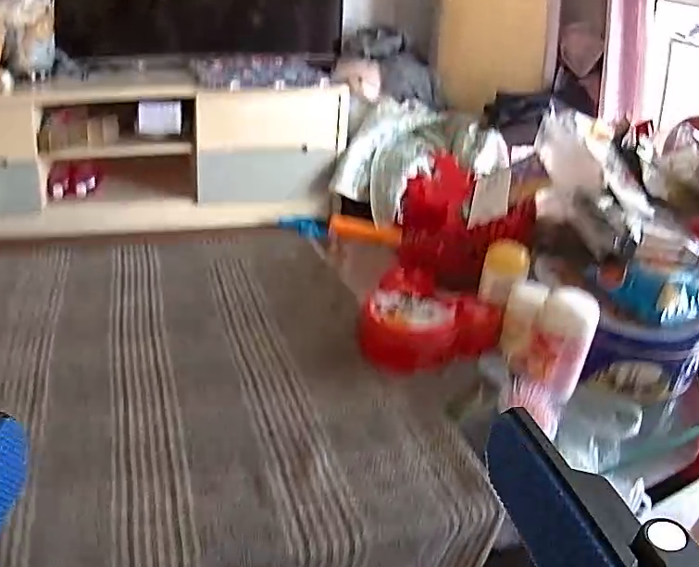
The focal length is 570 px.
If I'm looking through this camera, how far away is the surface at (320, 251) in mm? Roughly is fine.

810 millimeters.

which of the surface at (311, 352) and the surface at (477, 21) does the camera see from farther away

The surface at (477, 21).

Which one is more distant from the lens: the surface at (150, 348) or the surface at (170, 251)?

The surface at (170, 251).

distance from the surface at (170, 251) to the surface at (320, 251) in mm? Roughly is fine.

212 millimeters.

